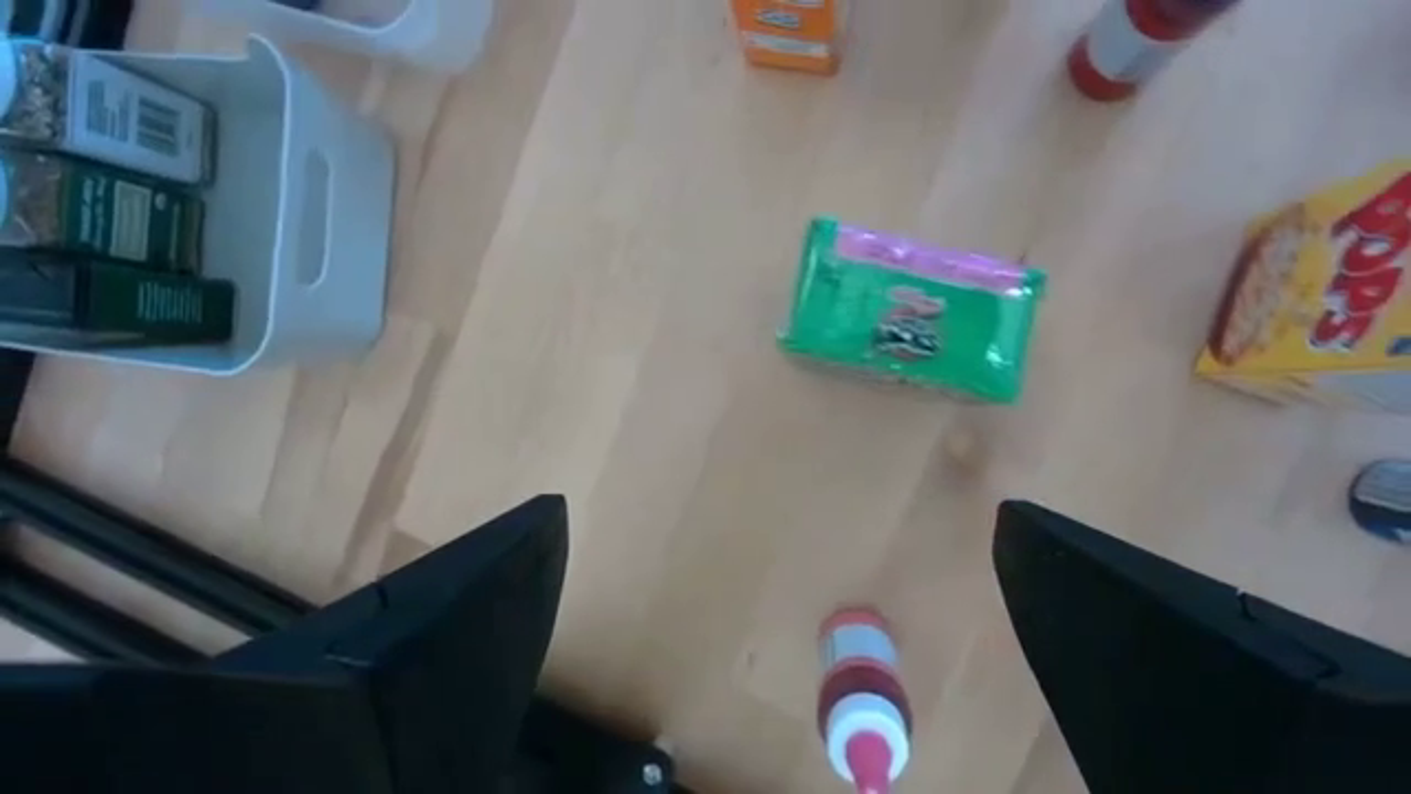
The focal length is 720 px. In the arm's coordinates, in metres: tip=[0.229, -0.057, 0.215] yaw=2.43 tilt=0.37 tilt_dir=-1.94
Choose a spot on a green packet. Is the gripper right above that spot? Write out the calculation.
Green packet: at (913, 312)
Spot straight below the gripper: (799, 446)
Error right in the picture ≈ 0.034 m
Error up in the picture ≈ 0.045 m
Picture right, in the arm's axes = (cos(yaw), sin(yaw)) = (cos(2.43), sin(2.43)) = (-0.757, 0.653)
Picture up, in the arm's axes = (-sin(yaw), cos(yaw)) = (-0.653, -0.757)
Move = error right * picture right + error up * picture up = 0.034 * (-0.757, 0.653) + 0.045 * (-0.653, -0.757) = (-0.055, -0.012) m
New position = tip + move = (0.229, -0.057) + (-0.055, -0.012) = (0.174, -0.069) m
Length of the move = sqrt((-0.055)^2 + (-0.012)^2) = 0.056 m
Lined up (within 0.02 m)? 0.056 >= 0.02, so no
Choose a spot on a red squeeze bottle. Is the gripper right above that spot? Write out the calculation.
Red squeeze bottle: at (865, 713)
Spot straight below the gripper: (799, 446)
Error right in the picture ≈ 0.024 m
Error up in the picture ≈ -0.086 m
Picture right, in the arm's axes = (cos(yaw), sin(yaw)) = (cos(2.43), sin(2.43)) = (-0.757, 0.653)
Picture up, in the arm's axes = (-sin(yaw), cos(yaw)) = (-0.653, -0.757)
Move = error right * picture right + error up * picture up = 0.024 * (-0.757, 0.653) + (-0.086) * (-0.653, -0.757) = (0.038, 0.081) m
New position = tip + move = (0.229, -0.057) + (0.038, 0.081) = (0.267, 0.024) m
Length of the move = sqrt(0.038^2 + 0.081^2) = 0.089 m
Lined up (within 0.02 m)? 0.089 >= 0.02, so no
